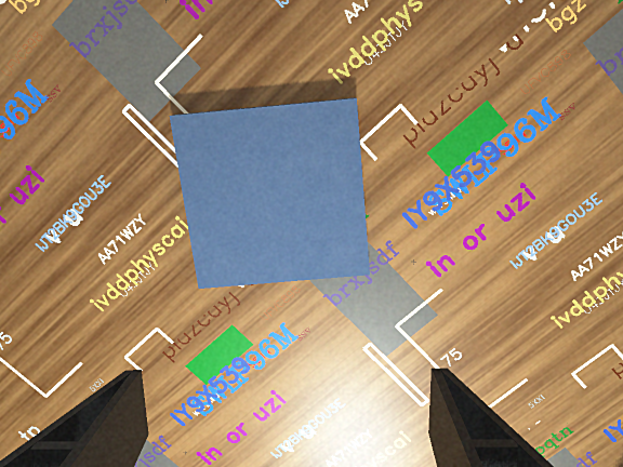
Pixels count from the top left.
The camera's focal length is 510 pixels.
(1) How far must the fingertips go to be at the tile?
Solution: roughly 166 mm
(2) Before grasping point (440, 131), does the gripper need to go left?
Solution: nope
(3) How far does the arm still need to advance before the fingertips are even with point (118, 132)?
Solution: roughly 172 mm
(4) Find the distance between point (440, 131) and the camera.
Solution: roughly 270 mm
